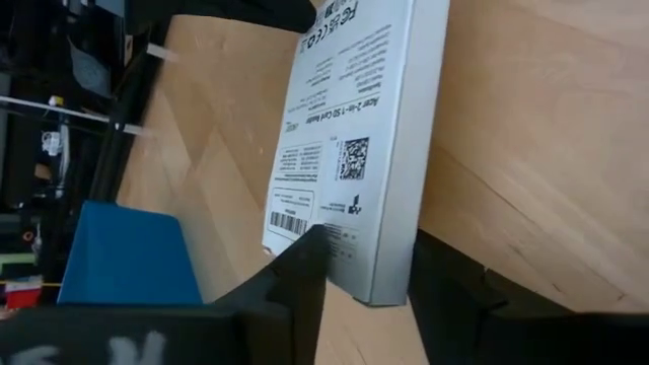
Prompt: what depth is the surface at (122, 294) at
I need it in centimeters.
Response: 20.9 cm.

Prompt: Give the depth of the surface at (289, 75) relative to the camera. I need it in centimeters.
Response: 16.0 cm.

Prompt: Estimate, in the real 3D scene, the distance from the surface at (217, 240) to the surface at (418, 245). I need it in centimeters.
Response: 15.0 cm.

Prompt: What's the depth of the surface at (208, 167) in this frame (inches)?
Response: 8.9 in.

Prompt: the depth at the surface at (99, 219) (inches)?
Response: 9.6 in.

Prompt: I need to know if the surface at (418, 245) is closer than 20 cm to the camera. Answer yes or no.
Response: Yes.

